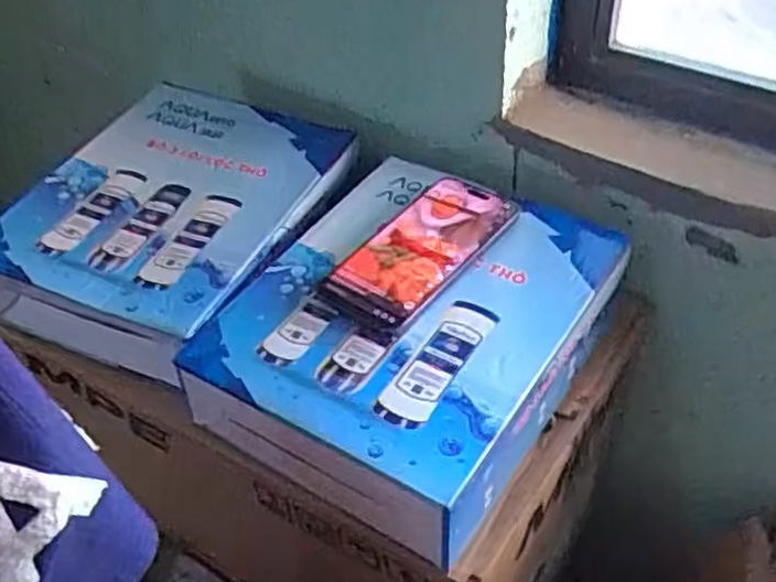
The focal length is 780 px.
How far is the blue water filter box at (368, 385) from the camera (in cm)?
58.0
